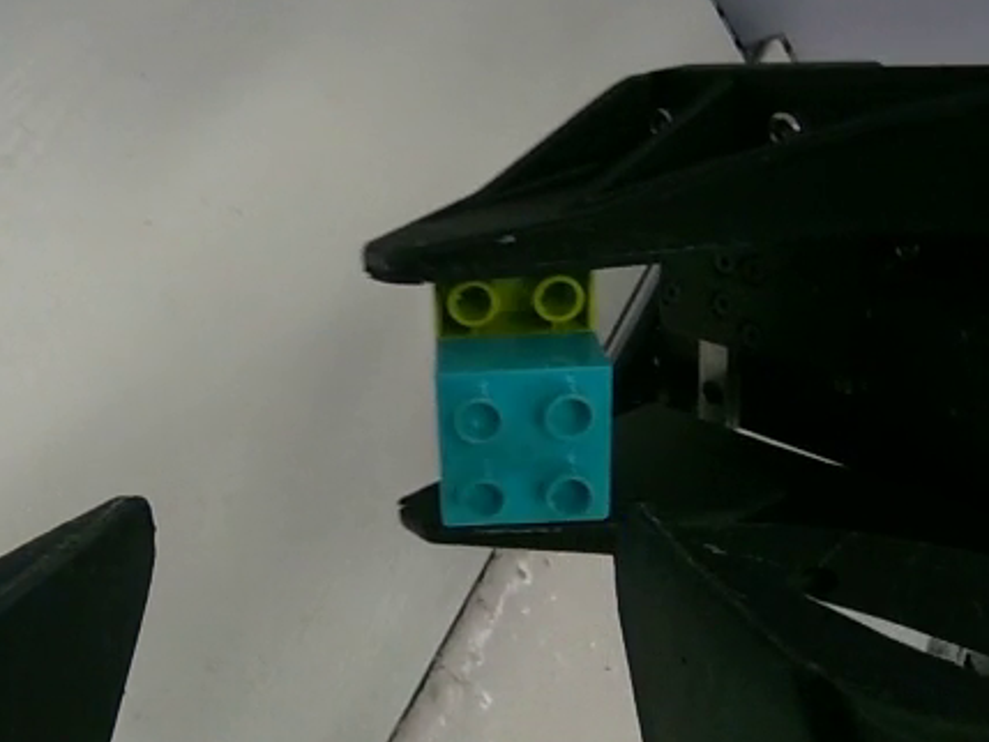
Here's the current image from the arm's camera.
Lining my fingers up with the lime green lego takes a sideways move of 0.025 m right.
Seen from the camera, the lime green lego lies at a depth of 0.171 m.
